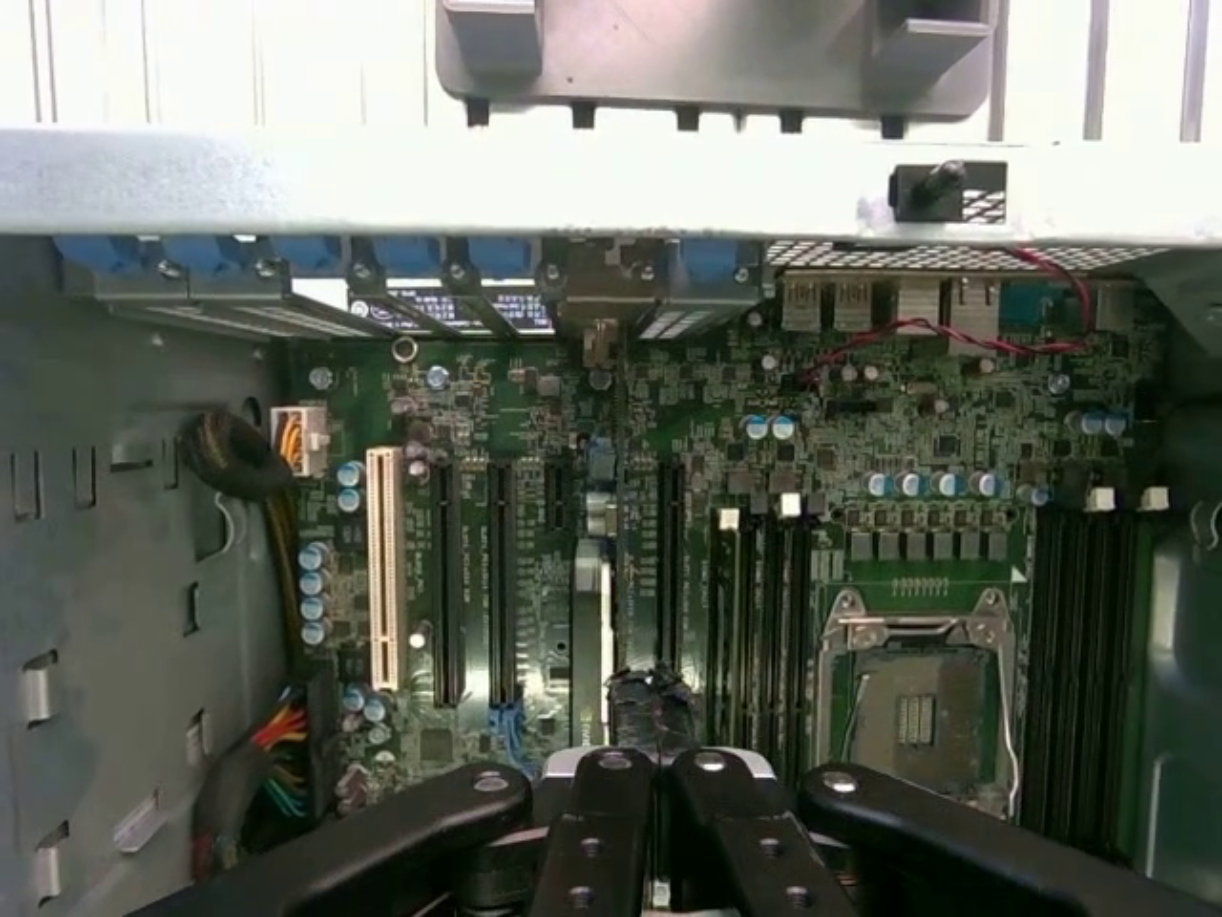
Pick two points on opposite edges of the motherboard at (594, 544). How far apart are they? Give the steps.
Real size ≈ 27.2 cm
Edges: (303, 543), (1036, 547)
Size in pixels = √((1036 − 303)² + (547 − 543)²) = 733 px
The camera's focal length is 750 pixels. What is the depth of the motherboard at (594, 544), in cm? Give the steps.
Distance = focal length × real size / size in pixels = 750 × 27.2 / 733 = 27.8 cm
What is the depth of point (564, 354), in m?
0.271
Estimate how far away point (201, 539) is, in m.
0.221
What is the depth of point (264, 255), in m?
0.158
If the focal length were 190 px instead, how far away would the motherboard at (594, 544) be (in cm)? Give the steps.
Distance = focal length × real size / size in pixels = 190 × 27.2 / 733 = 7.1 cm
